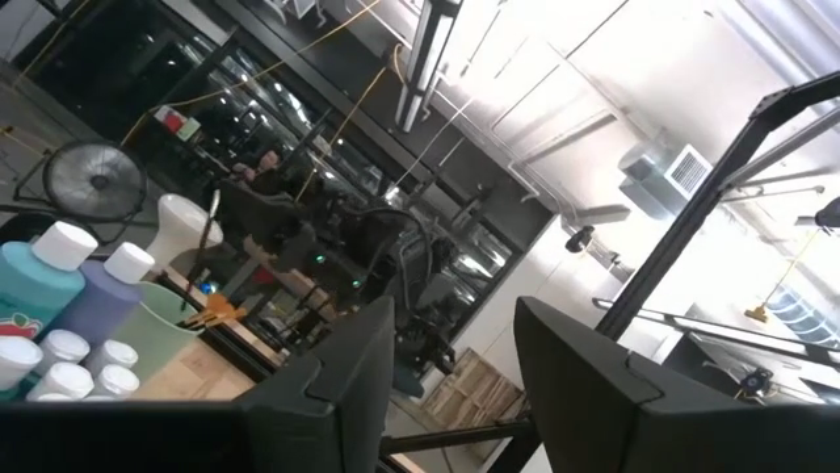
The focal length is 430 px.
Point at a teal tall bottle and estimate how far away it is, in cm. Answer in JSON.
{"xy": [42, 280], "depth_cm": 26.6}
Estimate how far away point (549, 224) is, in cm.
471.9
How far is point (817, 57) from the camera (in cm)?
138.4
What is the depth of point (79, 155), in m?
2.699
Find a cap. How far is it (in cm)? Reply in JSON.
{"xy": [66, 245], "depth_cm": 27.4}
